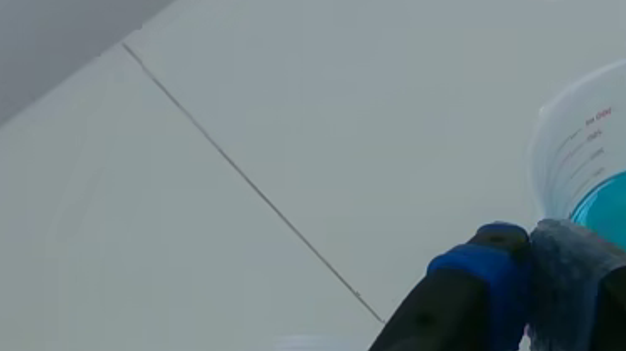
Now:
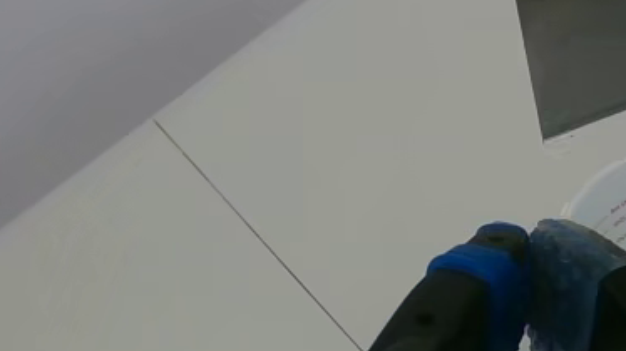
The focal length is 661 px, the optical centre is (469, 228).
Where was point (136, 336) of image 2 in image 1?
[108, 258]
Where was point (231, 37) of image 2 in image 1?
out of view
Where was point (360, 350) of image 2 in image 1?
[335, 269]
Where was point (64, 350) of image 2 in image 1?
[34, 272]
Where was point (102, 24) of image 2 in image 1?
out of view
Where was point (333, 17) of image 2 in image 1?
out of view
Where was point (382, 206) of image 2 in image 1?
[358, 130]
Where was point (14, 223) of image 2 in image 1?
out of view
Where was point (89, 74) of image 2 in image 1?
out of view
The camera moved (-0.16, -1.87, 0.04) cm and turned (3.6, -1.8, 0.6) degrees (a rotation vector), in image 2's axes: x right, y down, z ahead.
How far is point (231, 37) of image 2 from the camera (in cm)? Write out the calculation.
In image 1: out of view, so can't triangulate
Estimated depth ≈ 56.8 cm
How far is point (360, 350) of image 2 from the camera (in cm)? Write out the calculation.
In image 1: (335, 269)
Lens distortion: small
Without the rotation = (335, 269) rotated by (-3.6, 1.8, -0.6) degrees = (356, 312)
Parallax in y = 312 − 350 = -38 px
Pixels from centre = 312 − 228 = 84 px
Depth = (focal length × move down − pixels from centre × move ahead) ÷ parallax = (661 × (-1.87) − 84 × 0.04) ÷ (-38) = (-1236.07 − 3.36) ÷ (-38) = -1239.43 ÷ (-38) = 32.6 cm
